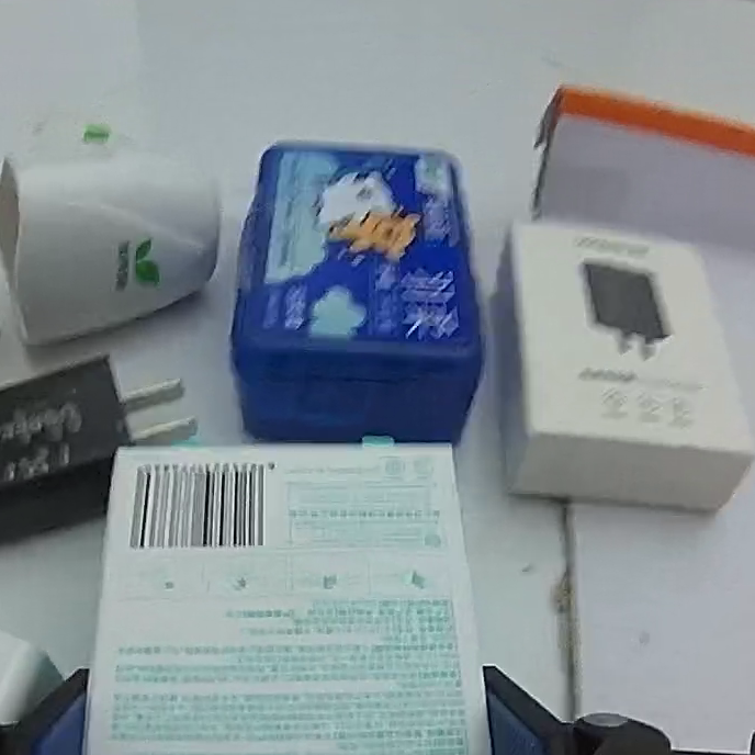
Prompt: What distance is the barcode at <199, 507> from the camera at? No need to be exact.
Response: 0.15 m.

